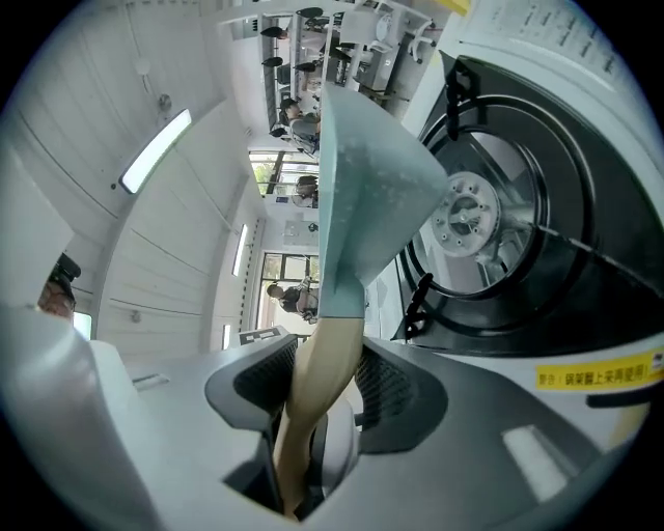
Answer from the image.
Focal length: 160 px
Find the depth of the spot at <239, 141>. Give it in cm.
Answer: roughly 265.6 centimetres
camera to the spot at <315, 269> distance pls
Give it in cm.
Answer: roughly 552.0 centimetres
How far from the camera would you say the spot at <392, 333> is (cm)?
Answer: roughly 34.2 centimetres
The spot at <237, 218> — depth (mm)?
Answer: roughly 3559 millimetres
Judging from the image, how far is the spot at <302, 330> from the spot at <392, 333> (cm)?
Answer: roughly 498.3 centimetres
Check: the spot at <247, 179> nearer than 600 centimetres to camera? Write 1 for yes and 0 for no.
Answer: 1
